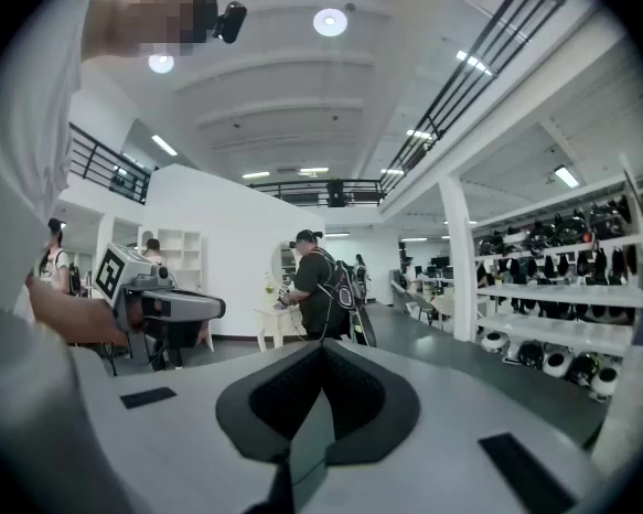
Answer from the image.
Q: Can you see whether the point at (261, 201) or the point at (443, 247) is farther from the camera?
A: The point at (443, 247)
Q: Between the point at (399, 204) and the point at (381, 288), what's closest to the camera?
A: The point at (399, 204)
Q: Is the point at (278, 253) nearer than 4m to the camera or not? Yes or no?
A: Yes
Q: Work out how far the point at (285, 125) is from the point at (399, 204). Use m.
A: 4.25m
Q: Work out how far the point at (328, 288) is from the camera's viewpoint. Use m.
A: 1.34m
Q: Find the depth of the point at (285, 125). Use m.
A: 4.39m
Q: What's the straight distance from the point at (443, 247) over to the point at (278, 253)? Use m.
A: 6.70m
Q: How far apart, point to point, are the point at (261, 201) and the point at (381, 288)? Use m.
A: 4.22m
